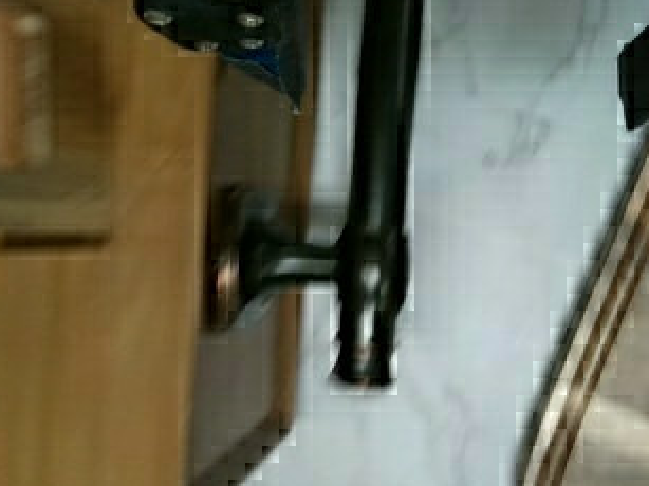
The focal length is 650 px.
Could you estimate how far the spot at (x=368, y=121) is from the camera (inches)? Around 9.1 inches.
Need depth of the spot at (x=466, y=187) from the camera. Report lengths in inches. It's roughly 11.8 inches from the lens.
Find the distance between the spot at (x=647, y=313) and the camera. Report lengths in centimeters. I'd estimate 27.0 centimeters.
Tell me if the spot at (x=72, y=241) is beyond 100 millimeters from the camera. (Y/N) Y.
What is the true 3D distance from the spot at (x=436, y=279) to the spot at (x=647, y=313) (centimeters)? 8.9 centimeters or so.
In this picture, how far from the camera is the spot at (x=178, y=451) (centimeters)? The camera is 19.4 centimeters from the spot at (x=178, y=451).
